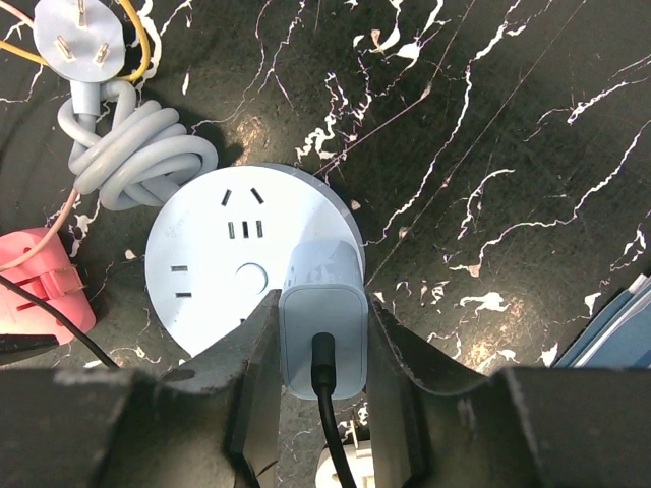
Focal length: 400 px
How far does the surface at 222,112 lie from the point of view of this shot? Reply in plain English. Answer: 19.5 centimeters, roughly.
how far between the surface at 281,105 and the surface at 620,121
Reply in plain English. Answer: 15.4 centimeters or so.
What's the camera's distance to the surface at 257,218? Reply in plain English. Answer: The surface at 257,218 sits about 17.2 centimeters away.
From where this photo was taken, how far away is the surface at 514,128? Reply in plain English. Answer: 18.1 centimeters, roughly.
